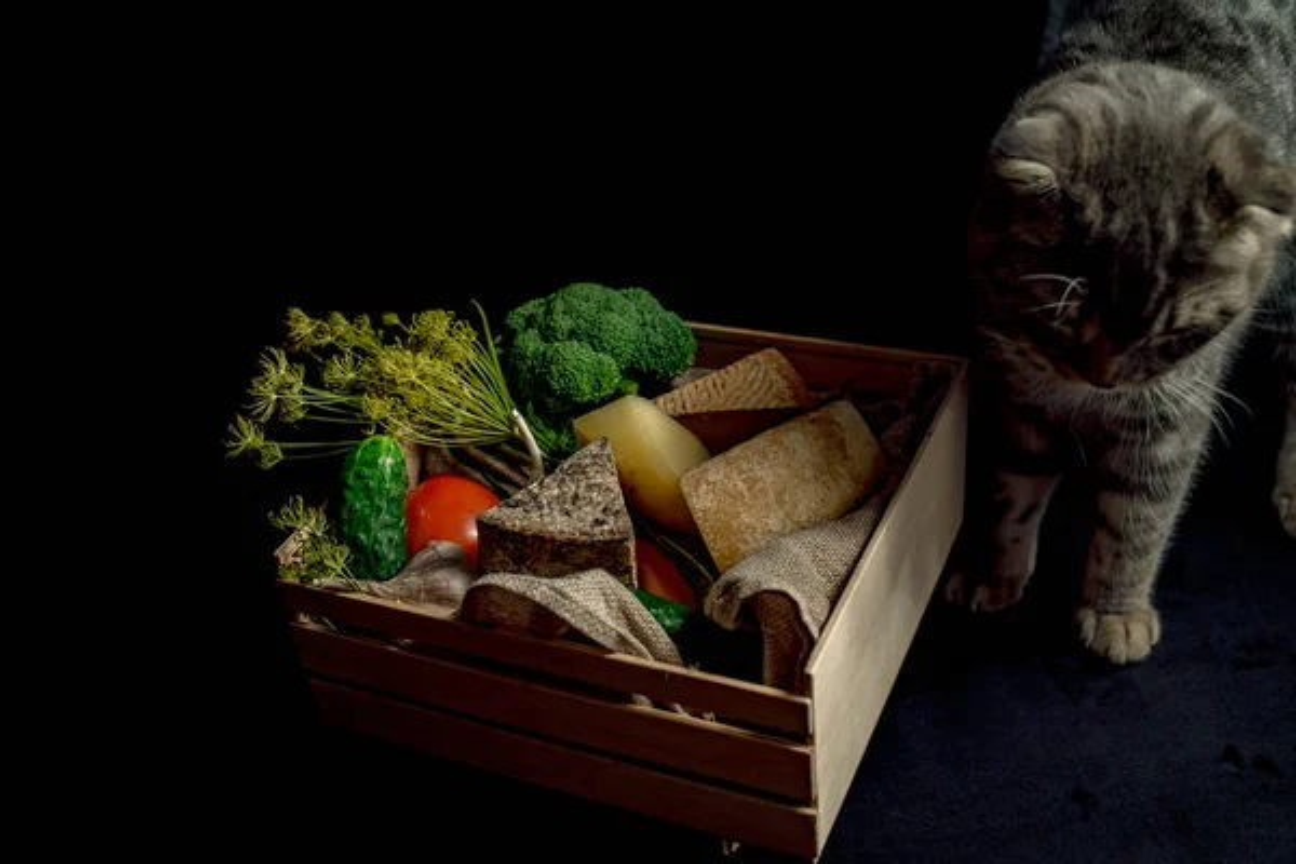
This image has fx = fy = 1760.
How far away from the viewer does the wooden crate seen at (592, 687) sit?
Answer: Approx. 36.4 inches
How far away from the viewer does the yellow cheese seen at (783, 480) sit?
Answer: Approx. 38.8 inches
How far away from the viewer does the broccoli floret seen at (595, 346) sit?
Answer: Approx. 42.1 inches
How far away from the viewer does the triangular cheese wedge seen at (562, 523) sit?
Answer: Approx. 37.2 inches
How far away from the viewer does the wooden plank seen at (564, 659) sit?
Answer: Approx. 35.5 inches
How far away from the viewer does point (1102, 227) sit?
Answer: Approx. 34.8 inches
